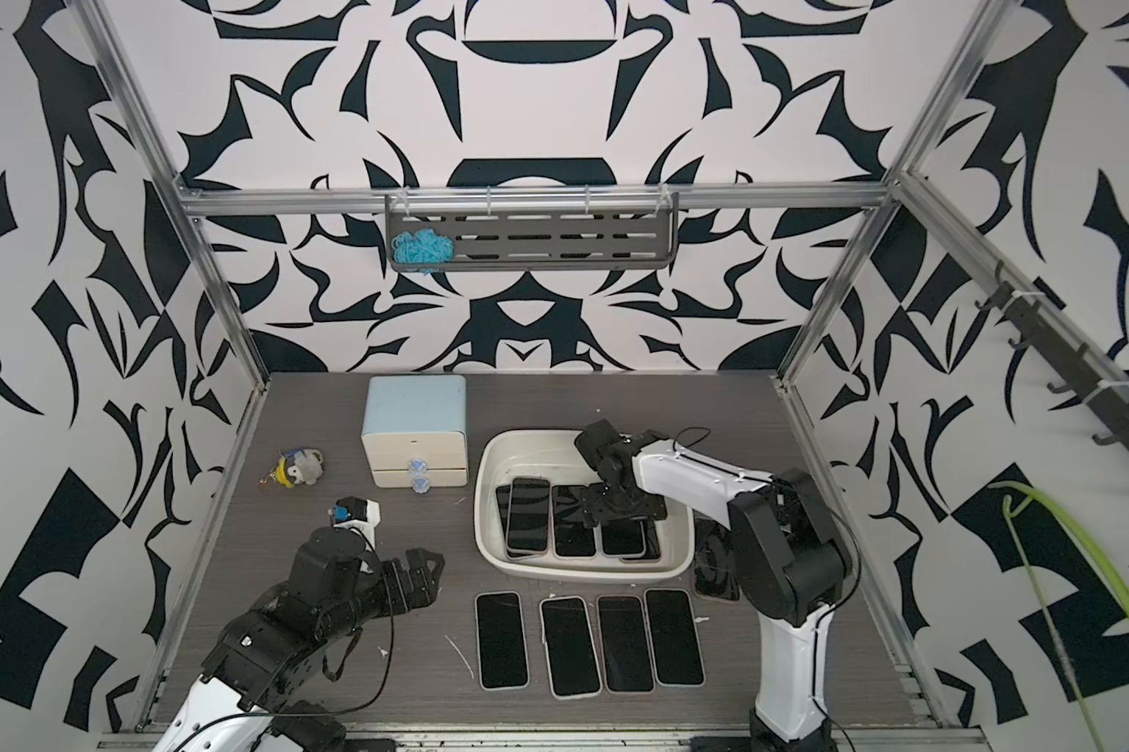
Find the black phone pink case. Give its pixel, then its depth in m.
(499, 614), 0.885 m
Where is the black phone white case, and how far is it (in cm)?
(621, 619), 90.4 cm
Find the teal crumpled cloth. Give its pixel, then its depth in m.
(424, 248), 0.922 m
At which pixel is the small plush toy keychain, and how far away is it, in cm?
(301, 467), 101.7 cm
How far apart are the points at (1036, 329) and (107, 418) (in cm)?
120.7
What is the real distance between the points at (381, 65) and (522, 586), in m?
0.815
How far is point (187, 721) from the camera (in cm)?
46.7
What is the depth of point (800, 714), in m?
0.625
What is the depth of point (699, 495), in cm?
62.5
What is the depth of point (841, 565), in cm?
54.9
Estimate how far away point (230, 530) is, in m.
0.999
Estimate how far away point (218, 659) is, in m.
0.498
